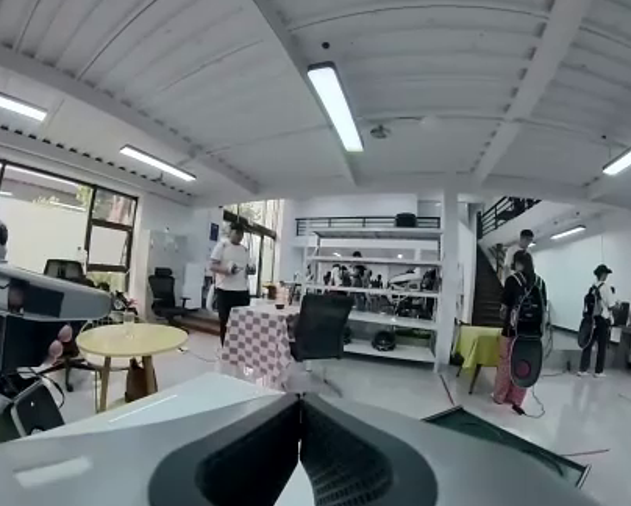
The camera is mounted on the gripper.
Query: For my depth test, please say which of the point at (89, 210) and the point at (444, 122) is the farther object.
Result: point at (89, 210)
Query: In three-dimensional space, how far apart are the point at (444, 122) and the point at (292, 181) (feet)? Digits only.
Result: 9.2
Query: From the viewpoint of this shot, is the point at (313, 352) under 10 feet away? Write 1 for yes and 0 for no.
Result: 1
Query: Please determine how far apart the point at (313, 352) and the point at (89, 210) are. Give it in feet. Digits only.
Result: 15.5
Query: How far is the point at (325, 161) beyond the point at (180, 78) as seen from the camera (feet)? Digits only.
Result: 5.6
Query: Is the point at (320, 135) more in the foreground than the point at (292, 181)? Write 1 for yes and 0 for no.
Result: 1
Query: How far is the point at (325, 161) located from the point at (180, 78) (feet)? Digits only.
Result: 7.4
